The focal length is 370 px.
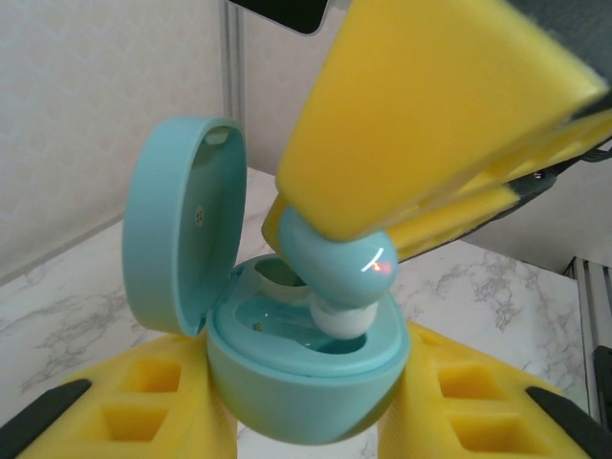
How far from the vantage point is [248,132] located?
2.852ft

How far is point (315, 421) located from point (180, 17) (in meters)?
0.73

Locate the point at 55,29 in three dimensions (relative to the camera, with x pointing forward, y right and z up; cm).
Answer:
(47.7, -32.1, 25.8)

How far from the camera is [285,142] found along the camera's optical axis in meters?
0.83

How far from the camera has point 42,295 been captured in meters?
0.49

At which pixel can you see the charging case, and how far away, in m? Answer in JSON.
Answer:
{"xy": [306, 382], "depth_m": 0.062}

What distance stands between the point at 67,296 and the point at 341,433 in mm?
529

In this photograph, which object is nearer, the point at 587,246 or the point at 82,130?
the point at 82,130

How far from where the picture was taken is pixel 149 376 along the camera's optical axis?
72 mm

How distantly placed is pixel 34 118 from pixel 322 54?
47.9 cm

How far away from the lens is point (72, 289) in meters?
0.50

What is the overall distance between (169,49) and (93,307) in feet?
1.47

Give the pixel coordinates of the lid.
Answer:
[182, 225]

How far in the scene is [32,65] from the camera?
46.8cm

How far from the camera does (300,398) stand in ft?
0.21

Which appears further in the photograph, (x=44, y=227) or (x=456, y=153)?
(x=44, y=227)

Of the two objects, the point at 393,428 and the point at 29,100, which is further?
the point at 29,100

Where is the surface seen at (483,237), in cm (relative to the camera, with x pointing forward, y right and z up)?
(71.1, 34.3, -1.7)

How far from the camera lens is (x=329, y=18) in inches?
26.02
